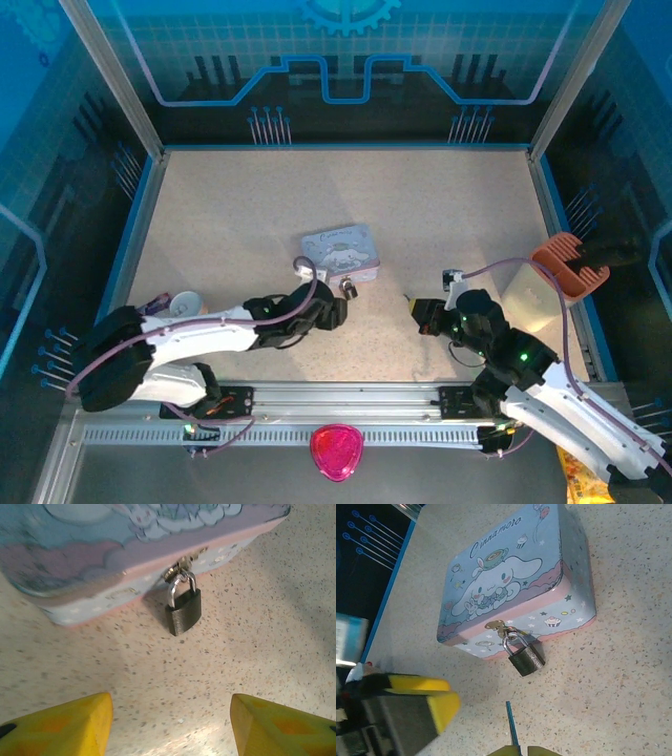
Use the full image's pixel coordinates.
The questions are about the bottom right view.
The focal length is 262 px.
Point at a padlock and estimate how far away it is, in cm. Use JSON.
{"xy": [525, 656], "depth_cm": 27.8}
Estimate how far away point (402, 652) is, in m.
0.541
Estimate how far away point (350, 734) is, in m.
0.189
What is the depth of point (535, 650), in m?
0.283
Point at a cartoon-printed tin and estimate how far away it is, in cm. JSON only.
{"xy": [514, 588], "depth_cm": 24.6}
